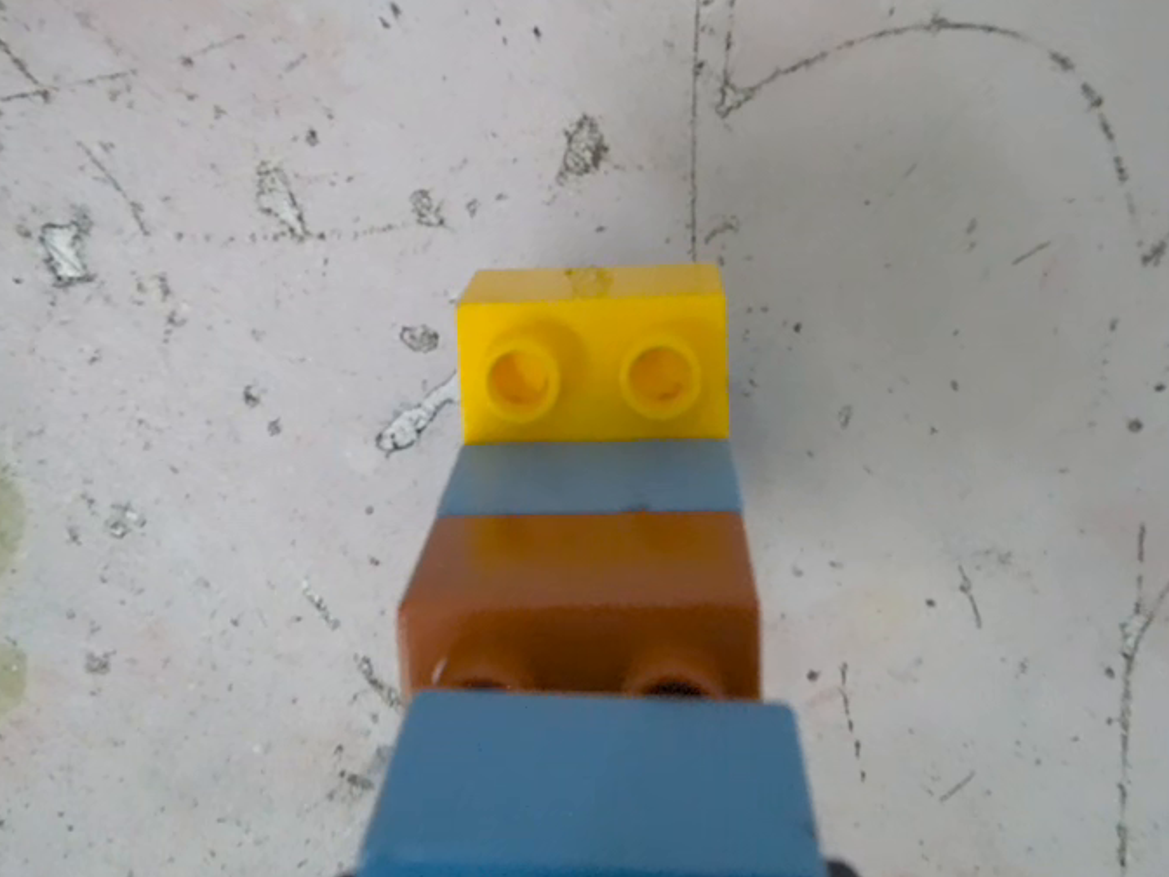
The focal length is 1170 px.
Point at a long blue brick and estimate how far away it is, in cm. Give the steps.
Position in the image: (503, 474)
Endpoints: (449, 479), (736, 476)
Size in pixels = sqrt((736 - 449)^2 + (479 - 476)^2) = 287 px
Actual size: about 3.1 cm
Depth = focal length * actual size / size in pixels = 1170 * 3.1 / 287 = 12.6 cm
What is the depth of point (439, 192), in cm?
19.2
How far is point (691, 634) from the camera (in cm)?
10.4
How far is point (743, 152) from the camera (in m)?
0.19
